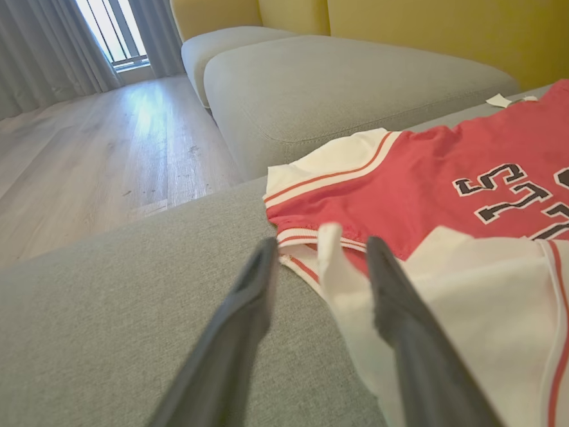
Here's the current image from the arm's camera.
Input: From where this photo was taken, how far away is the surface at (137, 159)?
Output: 155.0 centimeters
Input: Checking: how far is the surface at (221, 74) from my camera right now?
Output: 109.0 centimeters
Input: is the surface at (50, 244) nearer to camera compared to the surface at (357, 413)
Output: no
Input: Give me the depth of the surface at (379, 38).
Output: 108.9 centimeters
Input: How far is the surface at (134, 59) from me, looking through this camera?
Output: 327.9 centimeters
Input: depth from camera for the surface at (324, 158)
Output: 30.4 centimeters
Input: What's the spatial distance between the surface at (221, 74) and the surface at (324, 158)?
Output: 92.2 centimeters
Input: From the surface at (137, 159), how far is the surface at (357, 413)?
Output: 162.8 centimeters
